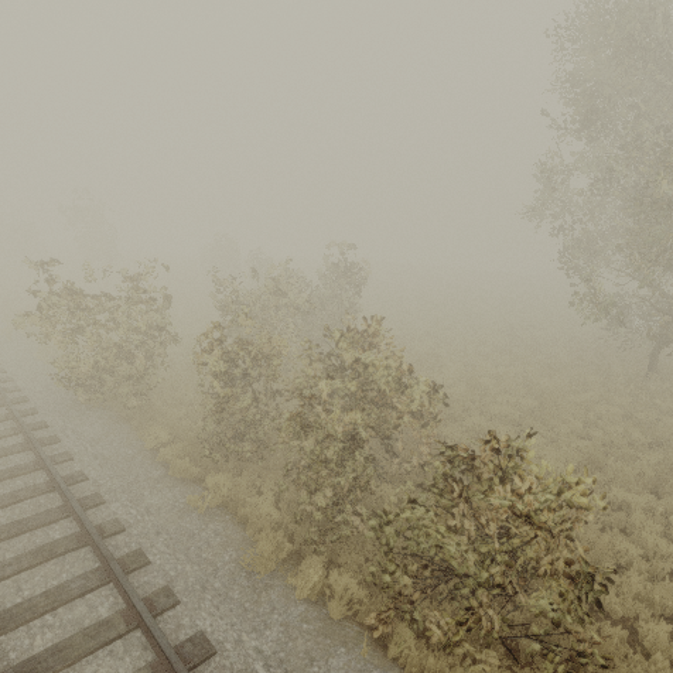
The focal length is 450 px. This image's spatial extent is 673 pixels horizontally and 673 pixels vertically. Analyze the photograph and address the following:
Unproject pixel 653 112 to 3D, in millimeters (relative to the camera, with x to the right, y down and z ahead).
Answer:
(10334, -7254, 14174)

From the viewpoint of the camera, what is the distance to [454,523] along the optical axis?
219 inches

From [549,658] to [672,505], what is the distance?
589 centimetres

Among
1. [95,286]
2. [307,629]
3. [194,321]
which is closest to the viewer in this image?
[307,629]

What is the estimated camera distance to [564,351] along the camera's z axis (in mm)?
20269

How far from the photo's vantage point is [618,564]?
7992 millimetres

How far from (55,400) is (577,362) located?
1937cm

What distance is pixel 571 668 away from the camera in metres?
5.38

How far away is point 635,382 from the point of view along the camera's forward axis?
1574cm

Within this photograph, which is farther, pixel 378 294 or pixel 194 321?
pixel 378 294

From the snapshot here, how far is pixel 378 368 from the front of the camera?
9146mm

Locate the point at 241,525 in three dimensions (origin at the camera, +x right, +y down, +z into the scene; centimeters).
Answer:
(-180, 364, 873)

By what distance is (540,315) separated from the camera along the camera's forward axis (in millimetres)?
28382

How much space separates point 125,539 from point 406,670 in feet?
16.1

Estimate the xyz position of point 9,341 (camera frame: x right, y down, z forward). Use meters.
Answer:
(-13.10, 0.24, 19.32)

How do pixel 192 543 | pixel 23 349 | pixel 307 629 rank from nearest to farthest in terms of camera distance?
pixel 307 629 < pixel 192 543 < pixel 23 349

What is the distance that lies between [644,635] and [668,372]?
13.8 metres

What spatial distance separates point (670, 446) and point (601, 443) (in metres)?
2.34

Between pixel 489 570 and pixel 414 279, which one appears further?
pixel 414 279

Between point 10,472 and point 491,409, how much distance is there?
12.2m

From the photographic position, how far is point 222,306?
16645 mm

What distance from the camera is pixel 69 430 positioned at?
11572 millimetres

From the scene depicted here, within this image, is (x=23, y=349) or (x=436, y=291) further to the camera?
(x=436, y=291)
